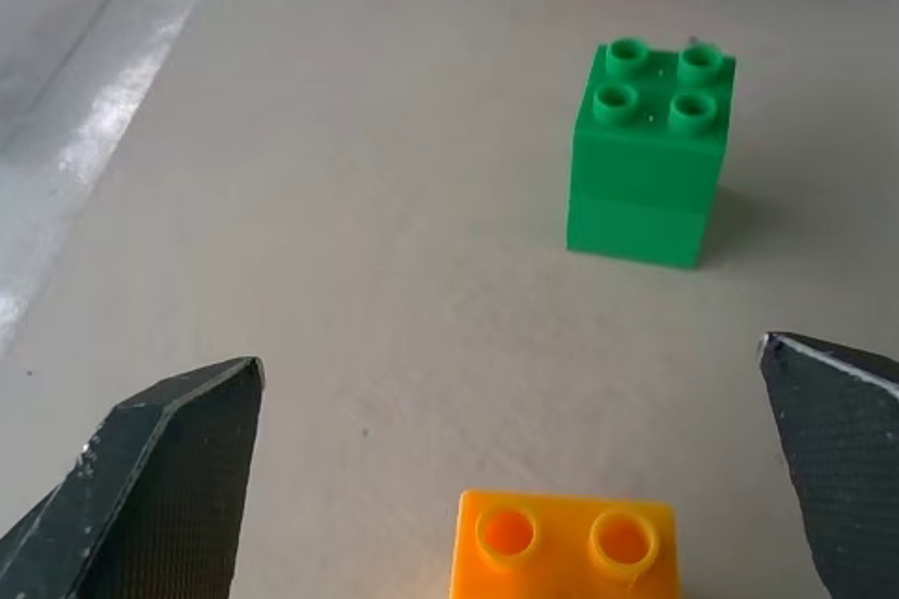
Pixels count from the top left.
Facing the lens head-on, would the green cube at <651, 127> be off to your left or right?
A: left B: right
A
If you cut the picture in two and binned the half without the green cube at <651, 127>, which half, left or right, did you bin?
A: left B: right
A
